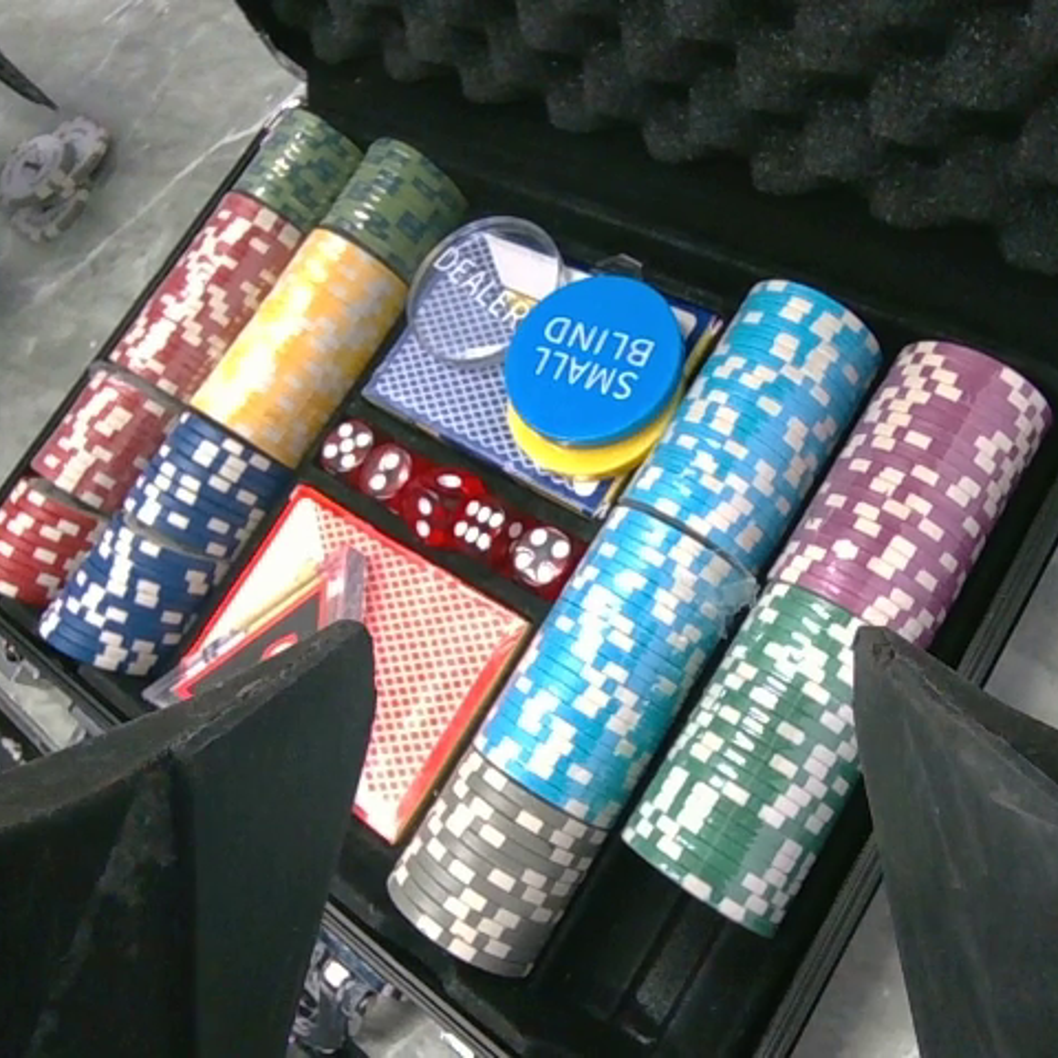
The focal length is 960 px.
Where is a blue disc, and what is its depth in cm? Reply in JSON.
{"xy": [591, 358], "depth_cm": 25.6}
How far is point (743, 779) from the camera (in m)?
0.199
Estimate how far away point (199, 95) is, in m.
0.415
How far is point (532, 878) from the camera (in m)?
0.211
